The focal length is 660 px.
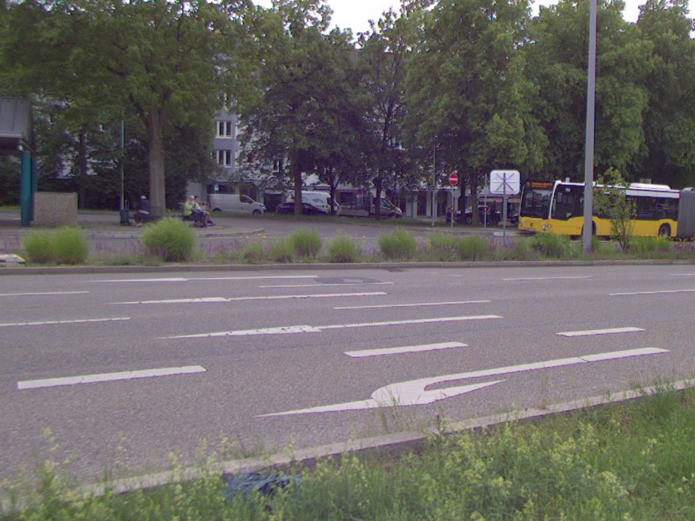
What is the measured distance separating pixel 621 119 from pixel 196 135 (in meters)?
29.3

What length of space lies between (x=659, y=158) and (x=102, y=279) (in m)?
41.4

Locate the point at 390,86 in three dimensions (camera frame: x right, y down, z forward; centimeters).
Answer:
(295, -1126, 4379)

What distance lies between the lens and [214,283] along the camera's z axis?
39.2 ft

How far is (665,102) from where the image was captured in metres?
40.9

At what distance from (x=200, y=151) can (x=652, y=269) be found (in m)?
37.5

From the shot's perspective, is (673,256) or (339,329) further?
(673,256)

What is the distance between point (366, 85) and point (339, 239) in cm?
2975

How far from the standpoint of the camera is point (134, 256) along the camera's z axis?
49.4ft

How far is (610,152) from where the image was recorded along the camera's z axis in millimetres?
36370

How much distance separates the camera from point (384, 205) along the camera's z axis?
193 feet

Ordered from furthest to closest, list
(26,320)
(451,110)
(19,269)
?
1. (451,110)
2. (19,269)
3. (26,320)

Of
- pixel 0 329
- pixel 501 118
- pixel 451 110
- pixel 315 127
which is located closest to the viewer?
pixel 0 329

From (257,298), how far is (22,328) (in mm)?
3622

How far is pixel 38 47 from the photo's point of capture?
2402 cm

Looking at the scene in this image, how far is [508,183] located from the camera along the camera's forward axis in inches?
834

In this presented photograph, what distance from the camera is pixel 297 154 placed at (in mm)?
45246

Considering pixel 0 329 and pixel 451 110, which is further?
pixel 451 110

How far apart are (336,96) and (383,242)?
84.5 feet

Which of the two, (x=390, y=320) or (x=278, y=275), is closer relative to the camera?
(x=390, y=320)

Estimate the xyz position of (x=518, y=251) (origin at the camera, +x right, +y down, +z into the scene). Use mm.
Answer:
(5285, -275, 20075)

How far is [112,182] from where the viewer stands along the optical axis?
43.8m

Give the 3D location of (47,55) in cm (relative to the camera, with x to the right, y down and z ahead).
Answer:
(-1308, -863, 2904)
